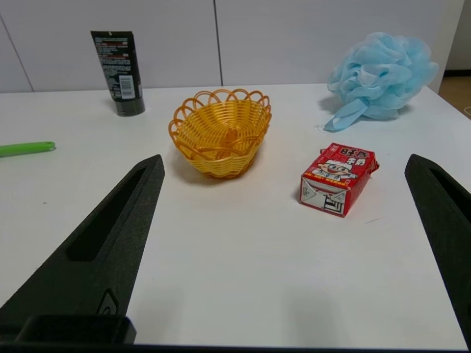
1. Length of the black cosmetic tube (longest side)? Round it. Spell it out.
thirteen centimetres
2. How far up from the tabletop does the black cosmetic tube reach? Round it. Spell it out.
thirteen centimetres
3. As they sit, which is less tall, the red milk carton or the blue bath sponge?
the red milk carton
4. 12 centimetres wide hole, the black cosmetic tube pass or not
yes
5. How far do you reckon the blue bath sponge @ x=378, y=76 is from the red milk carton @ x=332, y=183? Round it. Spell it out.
twenty-two centimetres
